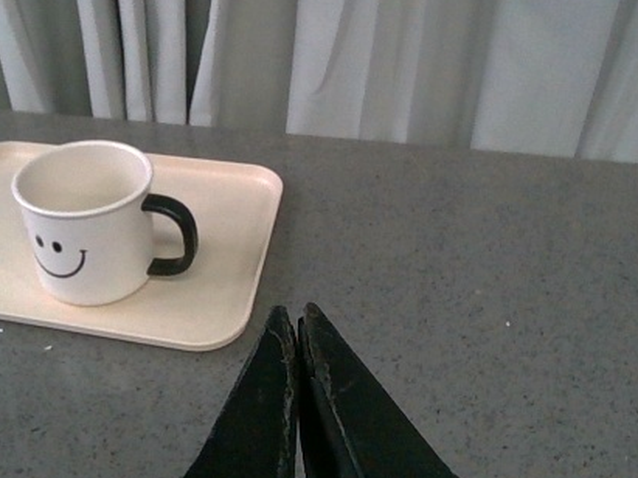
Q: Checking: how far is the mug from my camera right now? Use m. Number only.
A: 0.413
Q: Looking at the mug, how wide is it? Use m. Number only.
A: 0.093
